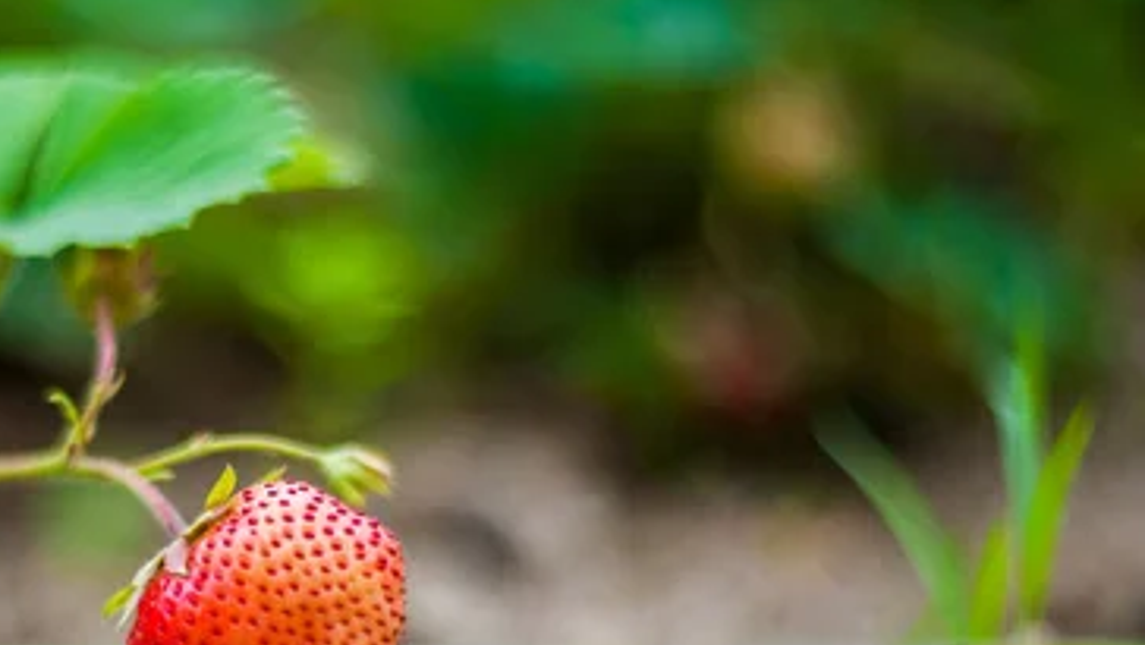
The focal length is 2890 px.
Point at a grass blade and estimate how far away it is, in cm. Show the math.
Location: (1020, 438)
Opposite edges: (1014, 602), (1023, 328)
Apparent size = √((1023 - 1014)² + (602 - 328)²) = 274 px
Real size ≈ 4.0 cm
Distance = focal length · real size / apparent size = 2890 · 4.0 / 274 = 42.2 cm
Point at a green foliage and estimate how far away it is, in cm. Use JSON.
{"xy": [51, 155], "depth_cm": 33.6}
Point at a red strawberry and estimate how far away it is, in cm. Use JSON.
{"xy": [272, 624], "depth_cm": 28.9}
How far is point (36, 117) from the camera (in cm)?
34.2
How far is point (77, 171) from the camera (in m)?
0.332
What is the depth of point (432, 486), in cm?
57.6
